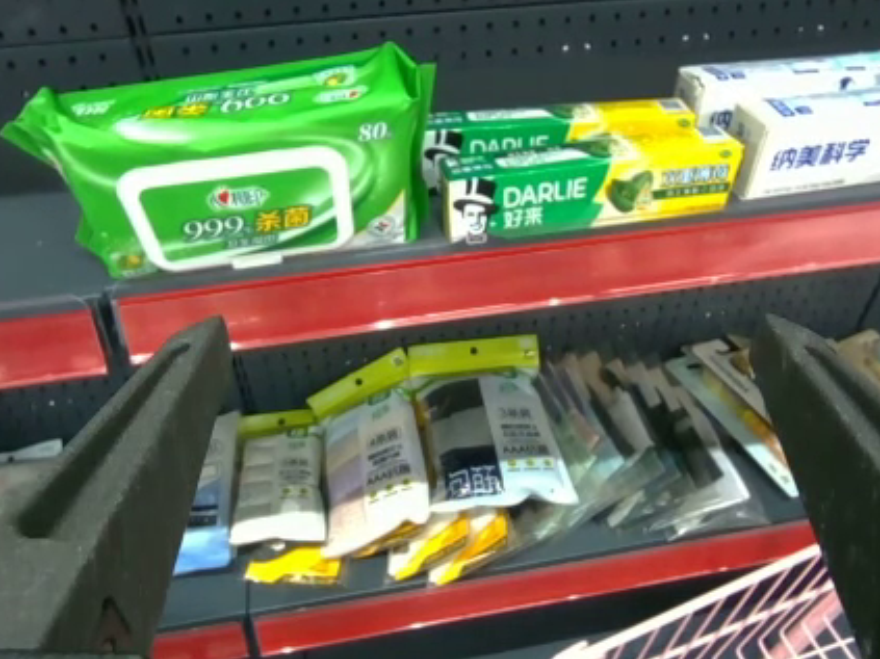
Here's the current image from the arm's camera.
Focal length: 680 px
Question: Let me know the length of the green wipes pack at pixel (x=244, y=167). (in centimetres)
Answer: 18.4 centimetres

